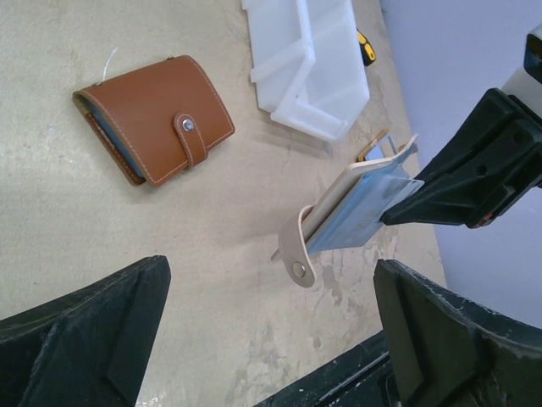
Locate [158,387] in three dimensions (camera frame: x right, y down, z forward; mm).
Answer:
(-74, 121, 241)

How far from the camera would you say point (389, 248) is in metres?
0.54

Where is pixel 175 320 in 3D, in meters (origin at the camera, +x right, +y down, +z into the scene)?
(-0.067, 0.083, 0.261)

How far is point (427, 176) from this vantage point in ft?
0.94

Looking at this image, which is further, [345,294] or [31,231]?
[345,294]

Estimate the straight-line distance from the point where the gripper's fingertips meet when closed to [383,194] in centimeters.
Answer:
14.4

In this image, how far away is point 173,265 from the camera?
270mm

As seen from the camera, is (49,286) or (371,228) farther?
(371,228)

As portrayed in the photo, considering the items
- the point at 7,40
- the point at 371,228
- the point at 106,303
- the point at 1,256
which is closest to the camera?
the point at 106,303

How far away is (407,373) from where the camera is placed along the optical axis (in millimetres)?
108

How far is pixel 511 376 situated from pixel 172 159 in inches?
9.64

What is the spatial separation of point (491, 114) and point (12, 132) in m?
0.32

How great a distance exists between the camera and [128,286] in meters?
0.11

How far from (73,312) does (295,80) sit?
298mm

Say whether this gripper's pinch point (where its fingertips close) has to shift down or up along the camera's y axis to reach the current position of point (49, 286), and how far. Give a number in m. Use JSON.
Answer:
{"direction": "down", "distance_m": 0.021}

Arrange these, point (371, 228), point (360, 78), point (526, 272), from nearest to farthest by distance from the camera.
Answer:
1. point (371, 228)
2. point (360, 78)
3. point (526, 272)

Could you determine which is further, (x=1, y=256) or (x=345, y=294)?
(x=345, y=294)

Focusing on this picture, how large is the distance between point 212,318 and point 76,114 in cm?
17.4

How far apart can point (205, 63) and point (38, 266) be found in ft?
0.74

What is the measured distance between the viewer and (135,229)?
0.840 ft

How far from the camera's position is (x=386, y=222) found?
291 mm

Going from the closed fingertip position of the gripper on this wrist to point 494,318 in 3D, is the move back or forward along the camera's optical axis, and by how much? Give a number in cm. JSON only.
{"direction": "back", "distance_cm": 6.5}

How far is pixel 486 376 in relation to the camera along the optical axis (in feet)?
0.21

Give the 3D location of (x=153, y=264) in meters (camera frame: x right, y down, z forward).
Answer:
(-0.042, 0.022, 0.133)

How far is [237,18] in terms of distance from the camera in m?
0.40

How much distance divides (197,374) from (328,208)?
15.2 centimetres

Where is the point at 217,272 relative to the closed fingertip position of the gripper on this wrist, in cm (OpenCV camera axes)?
(-4.3, 3.0, 15.0)
